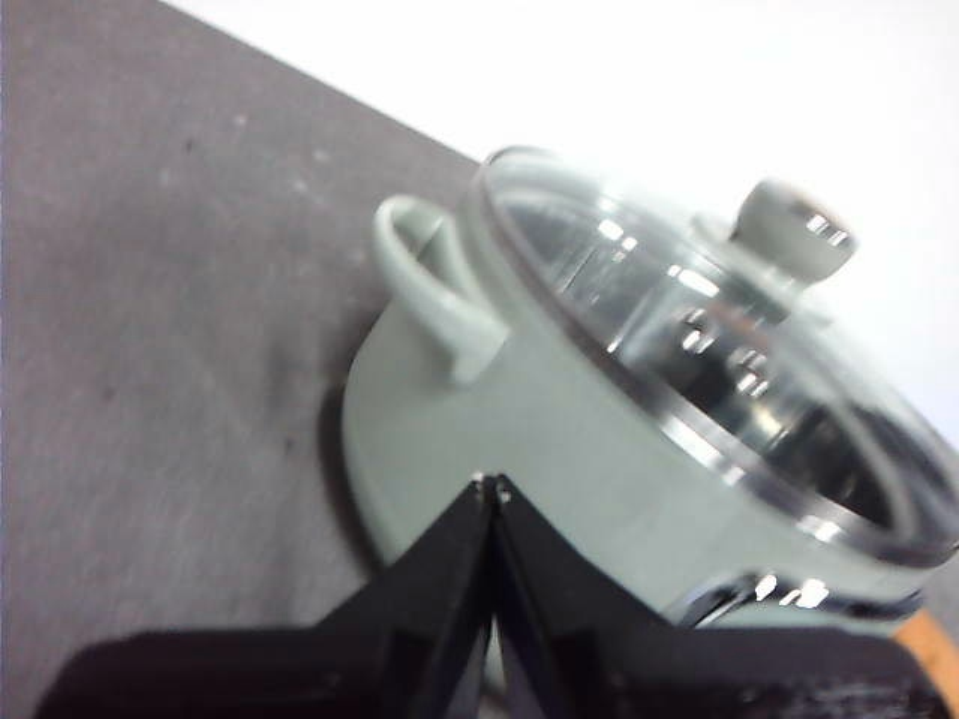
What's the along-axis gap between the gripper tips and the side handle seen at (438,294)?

It's 3.5 in.

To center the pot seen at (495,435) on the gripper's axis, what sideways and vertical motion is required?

Shift 0.1 in right and 1.2 in down.

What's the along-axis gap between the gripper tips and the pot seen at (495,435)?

It's 3.4 in.

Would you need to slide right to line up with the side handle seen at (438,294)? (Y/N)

N

